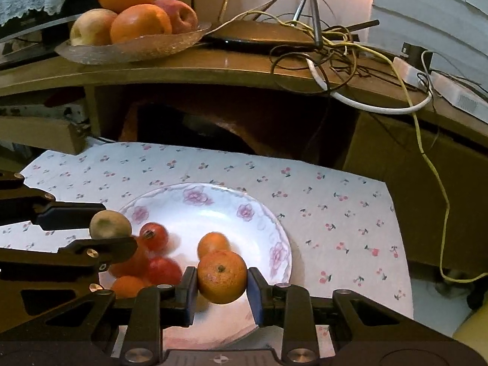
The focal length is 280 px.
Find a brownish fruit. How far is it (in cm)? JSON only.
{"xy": [221, 269], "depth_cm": 13.7}
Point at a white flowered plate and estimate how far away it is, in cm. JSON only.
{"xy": [192, 210], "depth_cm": 29.5}
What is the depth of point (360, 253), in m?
0.264
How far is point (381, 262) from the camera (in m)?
0.254
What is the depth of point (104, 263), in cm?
14.0
